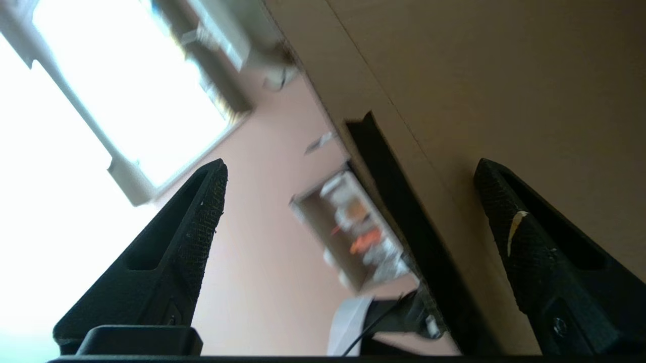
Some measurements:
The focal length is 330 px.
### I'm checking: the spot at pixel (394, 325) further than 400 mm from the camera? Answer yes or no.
Yes

